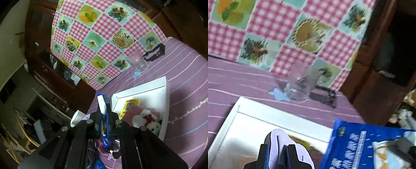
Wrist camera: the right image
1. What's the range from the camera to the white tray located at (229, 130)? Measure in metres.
0.253m.
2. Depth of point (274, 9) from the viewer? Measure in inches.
17.0in.
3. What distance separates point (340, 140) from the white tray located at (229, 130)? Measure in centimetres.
19.1cm.
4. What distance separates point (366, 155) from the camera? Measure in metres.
0.166m.
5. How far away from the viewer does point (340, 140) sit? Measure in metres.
0.185m.
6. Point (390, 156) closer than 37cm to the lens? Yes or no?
Yes.
